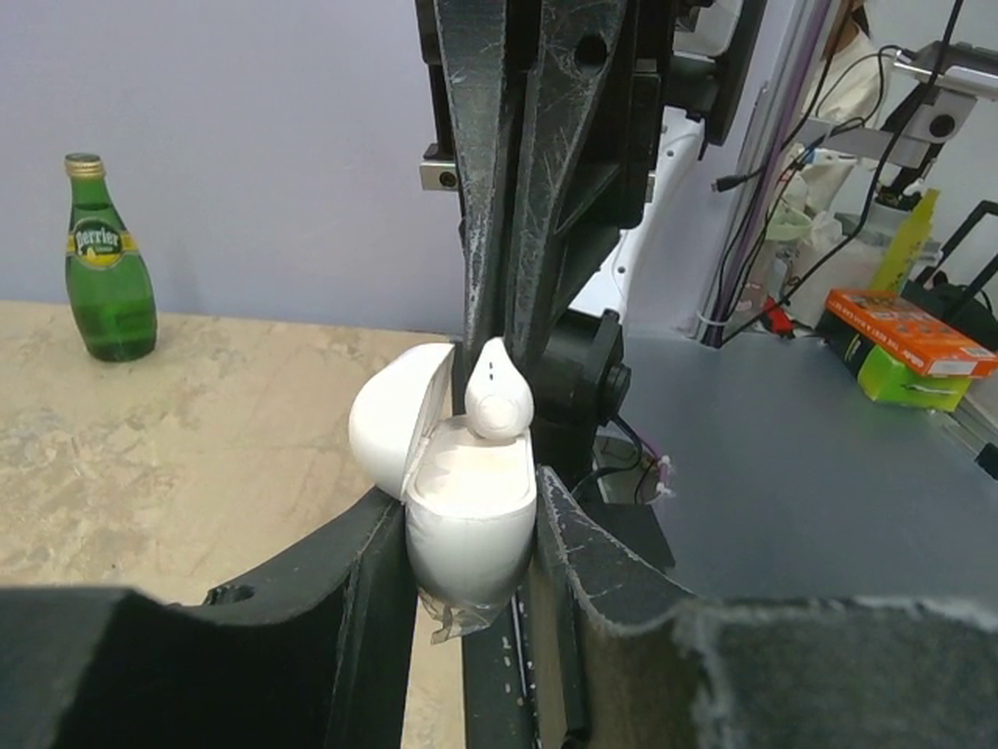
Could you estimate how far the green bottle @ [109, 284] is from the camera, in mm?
543 mm
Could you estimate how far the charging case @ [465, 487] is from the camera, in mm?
110 mm
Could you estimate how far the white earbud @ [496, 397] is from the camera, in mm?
136 mm
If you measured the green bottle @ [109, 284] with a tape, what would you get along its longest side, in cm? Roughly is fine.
19 cm
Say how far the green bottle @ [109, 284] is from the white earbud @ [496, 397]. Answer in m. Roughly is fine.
0.55 m
